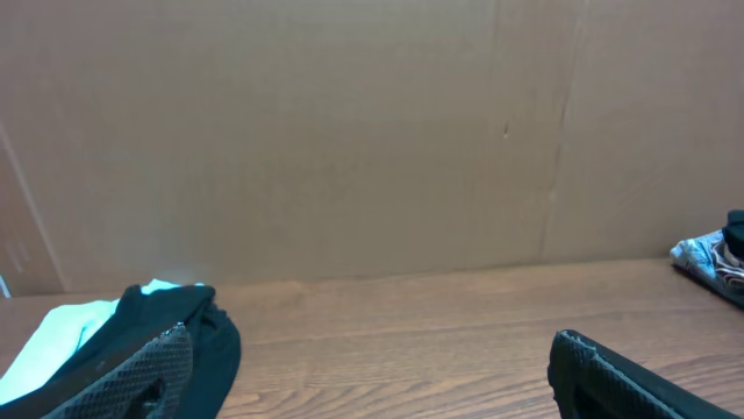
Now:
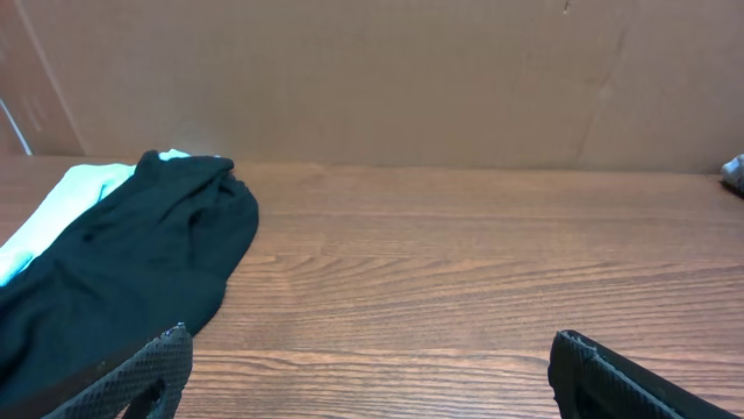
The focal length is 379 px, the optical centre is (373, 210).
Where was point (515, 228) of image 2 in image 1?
[490, 337]
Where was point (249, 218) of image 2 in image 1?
[231, 352]
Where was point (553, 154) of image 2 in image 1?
[518, 252]
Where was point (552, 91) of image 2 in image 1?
[507, 199]
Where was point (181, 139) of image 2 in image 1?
[164, 269]
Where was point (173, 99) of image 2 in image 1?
[157, 234]
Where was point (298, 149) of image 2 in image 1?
[278, 269]
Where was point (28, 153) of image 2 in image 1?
[7, 295]
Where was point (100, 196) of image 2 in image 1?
[80, 340]
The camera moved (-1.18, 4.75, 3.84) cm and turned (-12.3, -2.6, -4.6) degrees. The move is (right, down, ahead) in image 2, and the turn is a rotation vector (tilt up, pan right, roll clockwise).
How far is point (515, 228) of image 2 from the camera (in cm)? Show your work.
In image 1: (490, 337)
Lens distortion: small
Without the rotation = (490, 337) rotated by (12.3, 2.6, 4.6) degrees = (496, 262)
Parallax in y = 262 − 228 = 34 px
Pixels from centre = 262 − 210 = 52 px
Depth = (focal length × move down − pixels from centre × move ahead) ÷ parallax = (379 × 4.75 − 52 × 3.84) ÷ 34 = (1800.25 − 199.68) ÷ 34 = 1600.57 ÷ 34 = 47.1 cm
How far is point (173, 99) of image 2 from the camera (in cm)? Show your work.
In image 1: (157, 234)
Lens distortion: small
Without the rotation = (157, 234) rotated by (12.3, 2.6, 4.6) degrees = (178, 136)
Parallax in y = 136 − 99 = 37 px
Pixels from centre = 136 − 210 = -74 px
Depth = (focal length × move down − pixels from centre × move ahead) ÷ parallax = (379 × 4.75 − (-74) × 3.84) ÷ 37 = (1800.25 − (-284.16)) ÷ 37 = 2084.41 ÷ 37 = 56.3 cm
